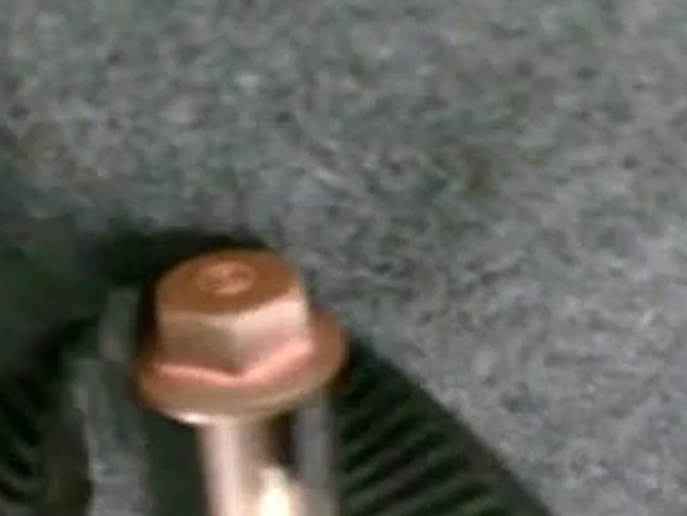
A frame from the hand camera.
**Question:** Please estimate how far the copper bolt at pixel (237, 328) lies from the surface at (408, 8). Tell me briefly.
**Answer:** The distance is about 38 mm.

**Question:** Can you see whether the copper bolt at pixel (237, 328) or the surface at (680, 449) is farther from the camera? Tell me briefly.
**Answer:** My answer is the surface at (680, 449).

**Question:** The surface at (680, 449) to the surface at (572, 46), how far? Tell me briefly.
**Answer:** roughly 63 mm

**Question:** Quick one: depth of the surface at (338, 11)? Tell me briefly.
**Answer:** Around 119 mm.

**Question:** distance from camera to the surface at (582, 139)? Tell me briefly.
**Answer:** About 131 mm.

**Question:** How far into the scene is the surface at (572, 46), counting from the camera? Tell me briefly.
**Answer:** About 124 mm from the camera.

